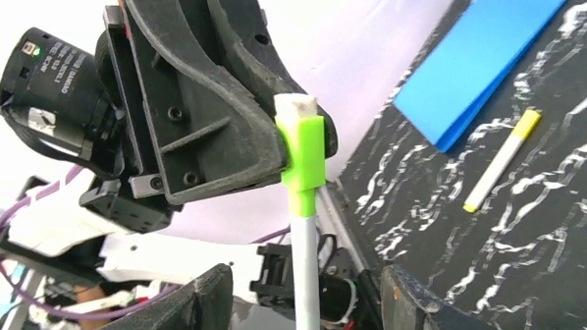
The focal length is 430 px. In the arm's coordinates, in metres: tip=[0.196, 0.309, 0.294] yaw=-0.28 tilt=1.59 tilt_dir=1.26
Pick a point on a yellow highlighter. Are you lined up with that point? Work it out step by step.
Yellow highlighter: at (530, 117)
Where the gripper would land if lowered vertically: (312, 275)
Offset right in the picture ≈ 0.023 m
Offset up in the picture ≈ 0.286 m
Picture right, in the arm's axes = (cos(yaw), sin(yaw)) = (cos(-0.28), sin(-0.28)) = (0.961, -0.276)
Picture up, in the arm's axes = (-sin(yaw), cos(yaw)) = (0.276, 0.961)
Move = offset right · picture right + offset up · picture up = 0.023 · (0.961, -0.276) + 0.286 · (0.276, 0.961) = (0.101, 0.268) m
Goal = tip + move = (0.196, 0.309) + (0.101, 0.268) = (0.297, 0.577) m
Distance to move = √(0.101² + 0.268²) = 0.286 m
Lined up (within 0.02 m)? 0.286 ≥ 0.02, so no
